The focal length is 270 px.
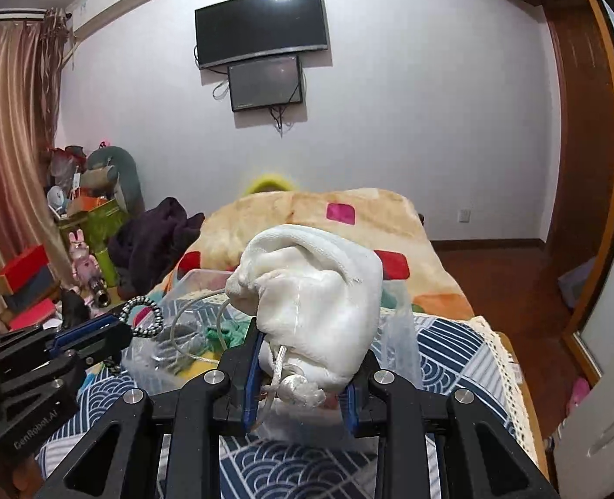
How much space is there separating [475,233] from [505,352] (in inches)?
66.61

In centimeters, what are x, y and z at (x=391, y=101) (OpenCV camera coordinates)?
(47.4, -82.6, 129.0)

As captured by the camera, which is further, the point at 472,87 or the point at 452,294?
the point at 472,87

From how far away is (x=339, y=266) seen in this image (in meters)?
0.093

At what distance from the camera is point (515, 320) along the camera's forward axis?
1037mm

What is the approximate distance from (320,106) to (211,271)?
1.319m

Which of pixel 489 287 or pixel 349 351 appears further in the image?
pixel 489 287

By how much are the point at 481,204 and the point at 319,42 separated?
141.1 cm

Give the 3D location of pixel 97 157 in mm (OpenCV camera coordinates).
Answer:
(-1404, -653, 1336)

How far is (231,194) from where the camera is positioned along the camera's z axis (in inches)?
62.12

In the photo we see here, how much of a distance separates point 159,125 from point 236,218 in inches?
44.69

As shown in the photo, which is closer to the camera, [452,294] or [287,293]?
[287,293]

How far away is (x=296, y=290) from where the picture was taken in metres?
0.089

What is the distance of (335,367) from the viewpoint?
77 millimetres

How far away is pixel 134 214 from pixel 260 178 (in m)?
0.874

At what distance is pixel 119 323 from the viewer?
0.132 m

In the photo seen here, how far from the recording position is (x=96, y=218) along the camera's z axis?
1198mm

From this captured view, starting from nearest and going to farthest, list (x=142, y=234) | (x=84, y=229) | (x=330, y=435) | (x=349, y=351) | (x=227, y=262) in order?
(x=349, y=351) → (x=330, y=435) → (x=227, y=262) → (x=142, y=234) → (x=84, y=229)

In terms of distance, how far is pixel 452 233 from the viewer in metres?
1.636

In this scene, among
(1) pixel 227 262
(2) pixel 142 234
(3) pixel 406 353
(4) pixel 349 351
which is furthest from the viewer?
(2) pixel 142 234

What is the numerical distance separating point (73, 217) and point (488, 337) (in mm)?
1837

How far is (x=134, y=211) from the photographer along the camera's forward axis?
1482 mm

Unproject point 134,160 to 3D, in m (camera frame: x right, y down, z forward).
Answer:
(-1.139, -0.614, 1.459)
